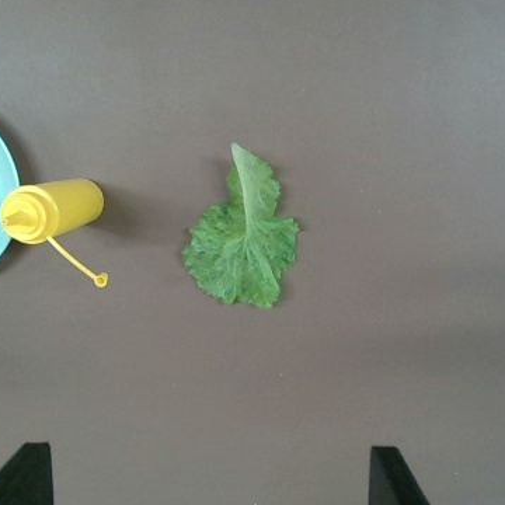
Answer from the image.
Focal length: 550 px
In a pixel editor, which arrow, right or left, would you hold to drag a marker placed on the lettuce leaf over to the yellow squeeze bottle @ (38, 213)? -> left
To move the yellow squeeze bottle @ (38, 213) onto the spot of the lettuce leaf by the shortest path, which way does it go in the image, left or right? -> right
